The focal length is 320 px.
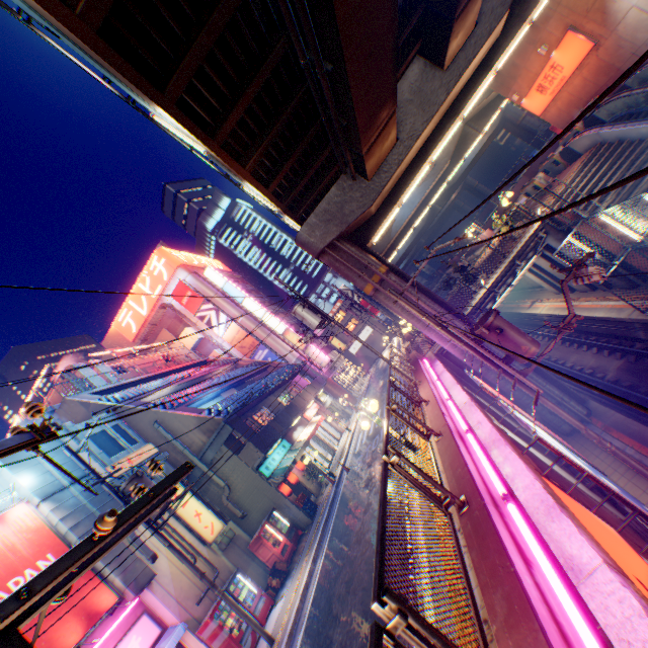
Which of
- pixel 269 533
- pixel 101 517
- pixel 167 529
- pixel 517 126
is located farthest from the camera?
pixel 517 126

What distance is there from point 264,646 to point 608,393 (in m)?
14.3

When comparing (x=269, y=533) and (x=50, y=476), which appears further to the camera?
(x=269, y=533)

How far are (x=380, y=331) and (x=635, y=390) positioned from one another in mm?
48390

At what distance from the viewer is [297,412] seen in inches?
984

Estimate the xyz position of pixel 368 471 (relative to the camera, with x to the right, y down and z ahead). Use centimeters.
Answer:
(207, 693, 1524)

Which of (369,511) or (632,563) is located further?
(369,511)

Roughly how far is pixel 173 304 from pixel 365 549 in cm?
4061

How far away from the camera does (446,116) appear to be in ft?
50.4

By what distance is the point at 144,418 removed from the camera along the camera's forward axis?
19.8 m

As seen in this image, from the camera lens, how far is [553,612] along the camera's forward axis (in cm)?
293

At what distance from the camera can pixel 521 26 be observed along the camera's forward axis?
14508 millimetres

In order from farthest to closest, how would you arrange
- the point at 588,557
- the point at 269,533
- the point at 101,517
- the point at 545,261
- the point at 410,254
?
1. the point at 410,254
2. the point at 545,261
3. the point at 269,533
4. the point at 588,557
5. the point at 101,517

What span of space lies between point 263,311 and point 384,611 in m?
40.9

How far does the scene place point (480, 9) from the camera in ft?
44.4

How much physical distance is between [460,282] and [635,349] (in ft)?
27.9

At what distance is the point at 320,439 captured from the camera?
26.9m

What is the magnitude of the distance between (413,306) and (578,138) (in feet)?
51.2

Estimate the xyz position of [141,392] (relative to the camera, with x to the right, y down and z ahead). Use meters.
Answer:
(-12.96, 4.84, 22.97)

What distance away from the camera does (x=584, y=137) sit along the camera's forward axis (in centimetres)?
1666

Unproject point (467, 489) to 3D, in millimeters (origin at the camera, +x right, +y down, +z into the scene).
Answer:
(2126, 2457, 4809)

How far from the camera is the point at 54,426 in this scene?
8.00 ft
